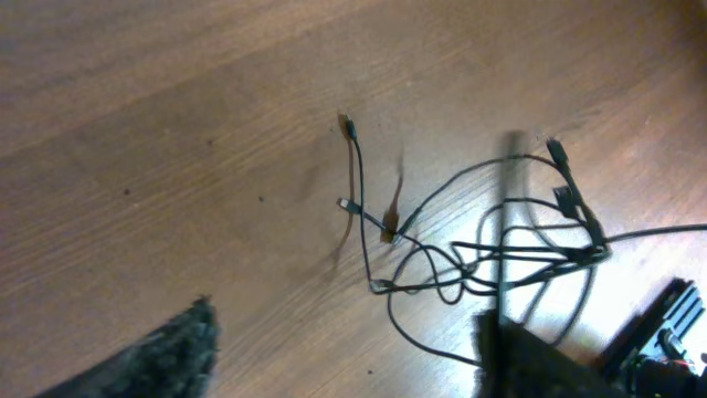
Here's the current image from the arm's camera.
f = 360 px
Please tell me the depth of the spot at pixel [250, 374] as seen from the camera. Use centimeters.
34.9 centimeters
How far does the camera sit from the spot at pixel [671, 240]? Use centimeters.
59.7 centimeters
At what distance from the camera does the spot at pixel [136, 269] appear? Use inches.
12.6 inches
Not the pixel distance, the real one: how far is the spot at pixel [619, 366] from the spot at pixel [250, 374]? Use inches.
20.4 inches
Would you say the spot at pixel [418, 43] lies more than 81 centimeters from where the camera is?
no
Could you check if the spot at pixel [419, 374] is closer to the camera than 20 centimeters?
no
